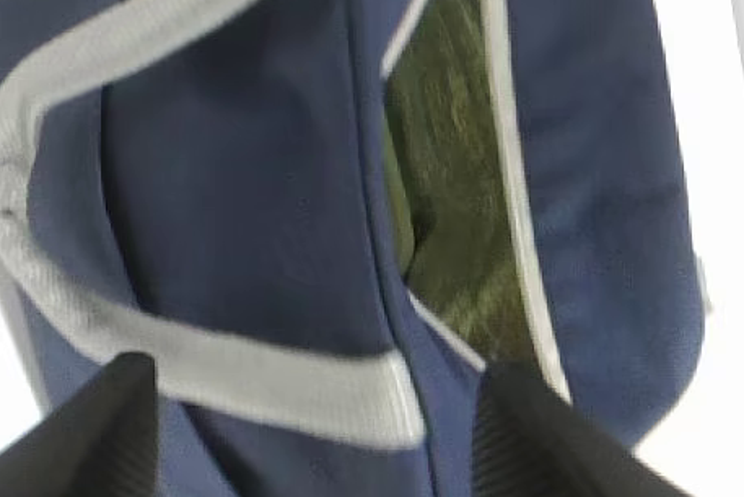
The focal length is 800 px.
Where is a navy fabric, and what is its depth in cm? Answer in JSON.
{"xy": [593, 95], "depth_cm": 26.8}
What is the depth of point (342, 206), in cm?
15.7
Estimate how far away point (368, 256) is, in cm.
15.3
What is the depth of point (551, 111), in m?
0.270
